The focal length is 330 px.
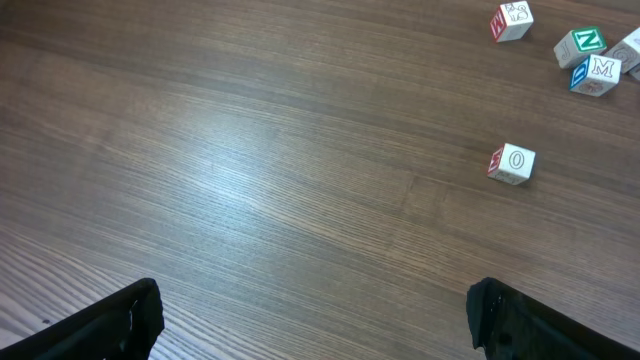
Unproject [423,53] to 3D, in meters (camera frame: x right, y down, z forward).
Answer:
(0.130, -0.161, 0.408)

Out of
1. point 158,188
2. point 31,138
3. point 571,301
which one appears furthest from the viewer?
point 31,138

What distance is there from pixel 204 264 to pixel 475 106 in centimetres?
35.9

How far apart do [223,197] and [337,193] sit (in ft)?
0.425

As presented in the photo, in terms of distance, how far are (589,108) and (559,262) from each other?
0.187m

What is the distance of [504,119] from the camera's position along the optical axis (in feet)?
1.237

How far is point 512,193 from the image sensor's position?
35.3 cm

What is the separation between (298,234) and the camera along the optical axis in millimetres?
354

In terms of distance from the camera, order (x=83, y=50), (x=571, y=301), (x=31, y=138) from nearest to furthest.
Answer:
1. (x=571, y=301)
2. (x=31, y=138)
3. (x=83, y=50)

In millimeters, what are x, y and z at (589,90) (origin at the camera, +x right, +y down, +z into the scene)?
(310, -105, 371)

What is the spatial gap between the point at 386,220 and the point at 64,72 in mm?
464

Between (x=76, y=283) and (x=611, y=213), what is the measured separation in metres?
0.582

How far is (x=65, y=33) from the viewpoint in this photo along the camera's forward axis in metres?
0.451

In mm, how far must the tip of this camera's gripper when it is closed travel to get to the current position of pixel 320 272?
254

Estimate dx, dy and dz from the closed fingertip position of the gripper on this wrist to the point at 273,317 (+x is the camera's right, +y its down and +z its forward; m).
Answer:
(-0.047, 0.106, 0.236)

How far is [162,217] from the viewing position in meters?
0.368

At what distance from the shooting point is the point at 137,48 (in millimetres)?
437

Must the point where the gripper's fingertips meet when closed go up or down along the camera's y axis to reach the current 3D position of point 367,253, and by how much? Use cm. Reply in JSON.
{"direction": "down", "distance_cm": 4.3}

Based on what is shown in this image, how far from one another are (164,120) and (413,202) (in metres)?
0.316

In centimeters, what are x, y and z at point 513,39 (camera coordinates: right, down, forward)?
(24.3, -17.8, 40.5)

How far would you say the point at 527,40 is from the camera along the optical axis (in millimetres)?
405

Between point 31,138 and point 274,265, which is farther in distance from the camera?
point 31,138

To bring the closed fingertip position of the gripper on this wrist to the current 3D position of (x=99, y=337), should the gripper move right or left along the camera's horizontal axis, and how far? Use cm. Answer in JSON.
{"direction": "left", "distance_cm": 4.7}

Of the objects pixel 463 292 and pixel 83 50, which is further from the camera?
pixel 83 50

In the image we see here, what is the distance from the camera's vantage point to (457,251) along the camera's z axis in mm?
339

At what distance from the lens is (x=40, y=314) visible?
34.6 cm

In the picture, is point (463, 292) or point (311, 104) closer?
point (463, 292)
